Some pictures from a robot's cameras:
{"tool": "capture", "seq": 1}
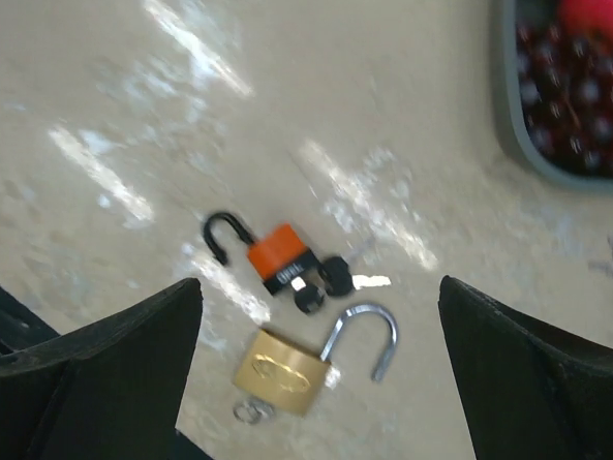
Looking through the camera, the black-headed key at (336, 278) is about thirteen inches away.
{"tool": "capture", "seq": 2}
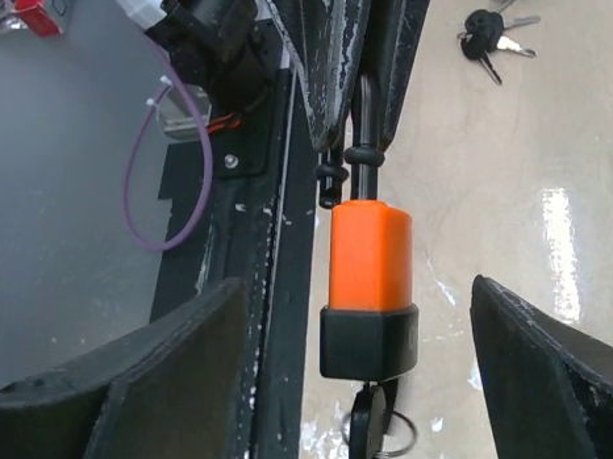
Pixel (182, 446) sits four inches from the camera.
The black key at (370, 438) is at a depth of five inches.
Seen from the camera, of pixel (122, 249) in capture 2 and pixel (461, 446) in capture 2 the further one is pixel (122, 249) in capture 2.
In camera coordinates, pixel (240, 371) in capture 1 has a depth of thirteen inches.
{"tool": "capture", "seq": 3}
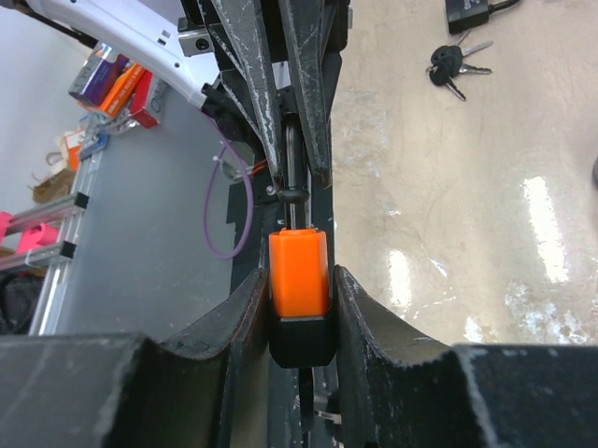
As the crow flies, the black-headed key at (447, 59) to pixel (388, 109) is four inches.
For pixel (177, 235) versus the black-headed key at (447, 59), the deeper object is pixel (177, 235).
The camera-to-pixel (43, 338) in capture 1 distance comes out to thirteen inches.
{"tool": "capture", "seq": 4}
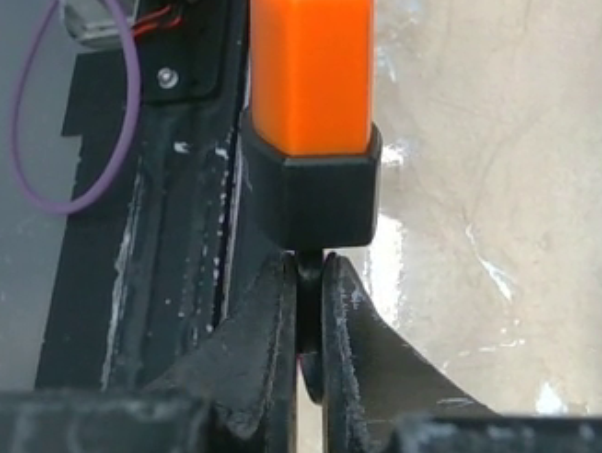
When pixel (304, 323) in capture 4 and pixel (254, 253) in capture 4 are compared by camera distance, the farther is pixel (254, 253) in capture 4.
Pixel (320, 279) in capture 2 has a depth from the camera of eighteen inches.
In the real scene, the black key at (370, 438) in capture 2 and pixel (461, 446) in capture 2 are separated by eleven inches, point to point.
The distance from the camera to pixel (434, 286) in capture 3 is fifteen inches.
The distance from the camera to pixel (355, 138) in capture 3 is nineteen inches.
